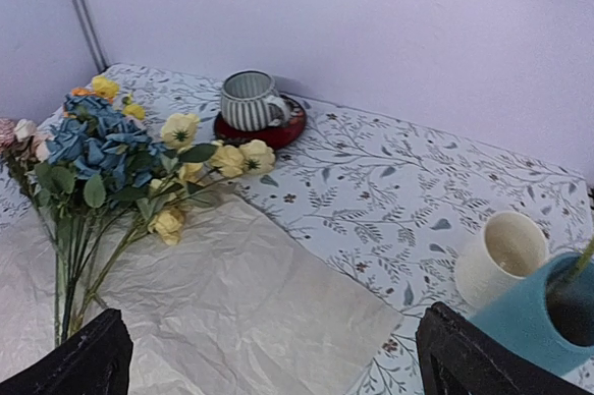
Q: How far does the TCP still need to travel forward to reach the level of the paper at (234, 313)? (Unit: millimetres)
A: Around 195 millimetres.
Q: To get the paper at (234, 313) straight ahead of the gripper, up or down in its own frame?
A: Down.
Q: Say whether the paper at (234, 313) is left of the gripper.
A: Yes.
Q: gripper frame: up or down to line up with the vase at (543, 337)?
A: Down.
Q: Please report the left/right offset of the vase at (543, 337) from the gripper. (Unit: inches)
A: Right: 6.1 inches.
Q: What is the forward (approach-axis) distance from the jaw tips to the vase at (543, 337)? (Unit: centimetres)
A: Around 1.5 centimetres.
